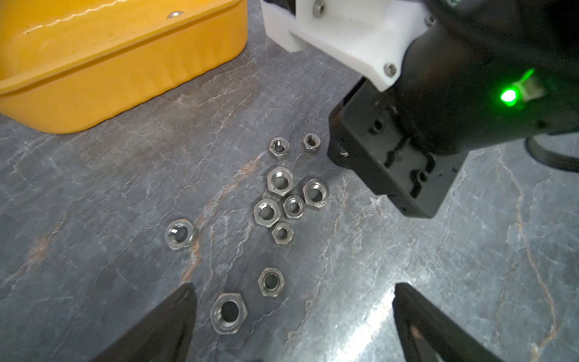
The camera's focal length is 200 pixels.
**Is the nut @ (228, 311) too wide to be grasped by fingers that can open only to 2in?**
no

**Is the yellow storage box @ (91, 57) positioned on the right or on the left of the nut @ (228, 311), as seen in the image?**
left

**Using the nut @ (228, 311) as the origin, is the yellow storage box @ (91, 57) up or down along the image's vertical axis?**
up

